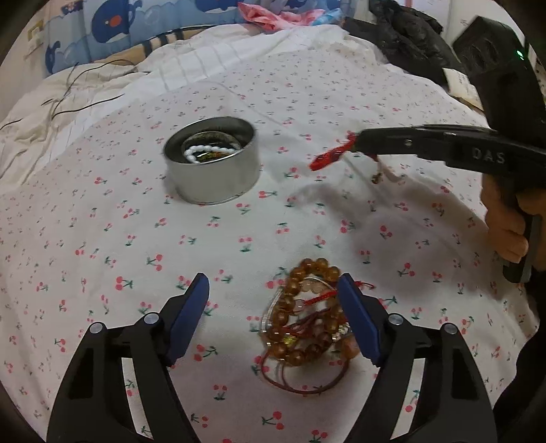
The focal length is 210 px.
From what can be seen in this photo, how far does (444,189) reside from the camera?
0.195 meters

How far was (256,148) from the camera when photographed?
193 mm

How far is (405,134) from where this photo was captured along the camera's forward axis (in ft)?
0.361

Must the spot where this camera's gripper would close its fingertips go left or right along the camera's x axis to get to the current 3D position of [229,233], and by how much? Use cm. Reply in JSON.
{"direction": "left", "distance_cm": 3.6}

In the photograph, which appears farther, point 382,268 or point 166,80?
point 166,80

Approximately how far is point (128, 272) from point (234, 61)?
58.3 cm

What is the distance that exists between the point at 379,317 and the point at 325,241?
10.0cm

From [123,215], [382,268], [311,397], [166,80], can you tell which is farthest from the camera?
[166,80]

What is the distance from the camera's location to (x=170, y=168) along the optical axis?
0.176 m

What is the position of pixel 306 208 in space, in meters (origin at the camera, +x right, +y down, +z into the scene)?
(0.032, -0.012, 0.188)

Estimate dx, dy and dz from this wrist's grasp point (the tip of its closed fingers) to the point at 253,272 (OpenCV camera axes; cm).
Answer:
(-1.3, 0.3, 2.5)

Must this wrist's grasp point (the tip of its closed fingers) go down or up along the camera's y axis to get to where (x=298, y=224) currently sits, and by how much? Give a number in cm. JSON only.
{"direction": "up", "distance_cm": 3.3}

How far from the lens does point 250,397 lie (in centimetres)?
10.4

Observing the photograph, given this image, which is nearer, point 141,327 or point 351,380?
point 141,327

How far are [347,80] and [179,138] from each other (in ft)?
1.287

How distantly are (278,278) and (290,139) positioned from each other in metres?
0.175

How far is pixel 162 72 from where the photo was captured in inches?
15.45

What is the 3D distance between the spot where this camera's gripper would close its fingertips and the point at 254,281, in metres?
0.026

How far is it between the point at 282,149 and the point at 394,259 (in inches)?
6.79

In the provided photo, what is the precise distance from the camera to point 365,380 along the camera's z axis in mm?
104

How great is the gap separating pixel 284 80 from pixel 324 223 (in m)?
0.348

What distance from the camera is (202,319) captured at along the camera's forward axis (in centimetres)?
13.5

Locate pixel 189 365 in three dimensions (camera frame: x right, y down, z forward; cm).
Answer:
(-5.9, 10.3, 11.7)

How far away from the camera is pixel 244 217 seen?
0.187m

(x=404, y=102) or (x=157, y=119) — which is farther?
(x=404, y=102)

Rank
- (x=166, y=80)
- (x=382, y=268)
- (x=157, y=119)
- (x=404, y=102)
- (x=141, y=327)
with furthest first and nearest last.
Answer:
(x=166, y=80) → (x=404, y=102) → (x=157, y=119) → (x=382, y=268) → (x=141, y=327)

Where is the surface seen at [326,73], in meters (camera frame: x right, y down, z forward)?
(0.128, -0.351, 0.392)
